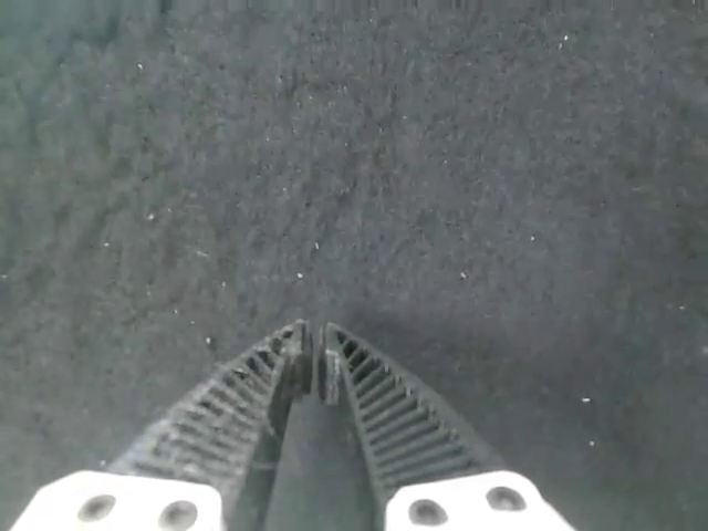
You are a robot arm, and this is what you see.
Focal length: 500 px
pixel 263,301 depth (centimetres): 15.7
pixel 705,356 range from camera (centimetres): 15.2
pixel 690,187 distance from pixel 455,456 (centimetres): 12.4
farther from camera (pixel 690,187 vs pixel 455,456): pixel 690,187
